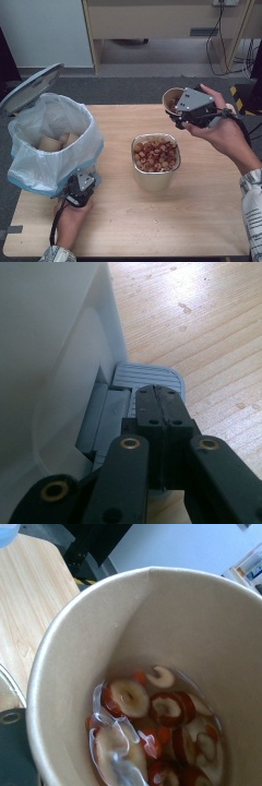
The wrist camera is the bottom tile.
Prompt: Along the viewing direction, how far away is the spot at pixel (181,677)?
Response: 0.13 m.

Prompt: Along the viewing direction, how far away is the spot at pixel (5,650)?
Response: 0.37 m.

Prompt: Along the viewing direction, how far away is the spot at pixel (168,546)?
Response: 1.49 m.

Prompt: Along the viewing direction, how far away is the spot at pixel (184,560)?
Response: 1.44 m.

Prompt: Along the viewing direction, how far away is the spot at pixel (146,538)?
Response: 1.58 m.

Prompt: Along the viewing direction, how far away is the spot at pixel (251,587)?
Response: 1.35 m.

